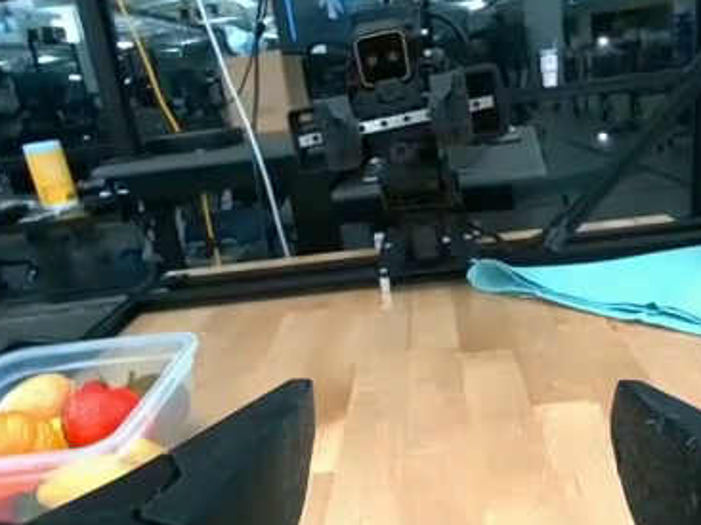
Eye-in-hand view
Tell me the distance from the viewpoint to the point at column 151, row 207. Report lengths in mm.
1157 mm

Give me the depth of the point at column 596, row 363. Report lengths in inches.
19.1 in

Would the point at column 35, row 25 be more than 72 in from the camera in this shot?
yes

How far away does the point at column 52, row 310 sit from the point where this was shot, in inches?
140.2 in

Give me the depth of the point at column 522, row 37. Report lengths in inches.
128.7 in

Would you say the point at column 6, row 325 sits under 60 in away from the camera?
no

